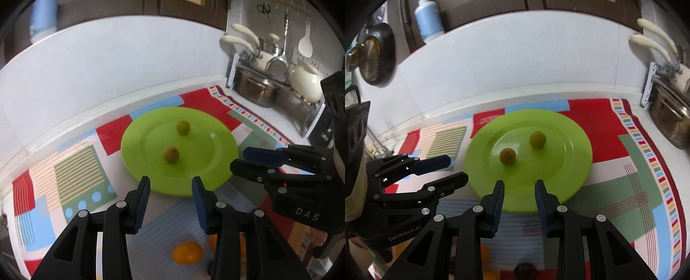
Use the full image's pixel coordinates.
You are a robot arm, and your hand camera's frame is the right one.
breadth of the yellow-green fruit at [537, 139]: 2.9 centimetres.
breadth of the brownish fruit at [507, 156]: 2.7 centimetres.
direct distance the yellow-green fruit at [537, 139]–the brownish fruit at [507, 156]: 5.8 centimetres.
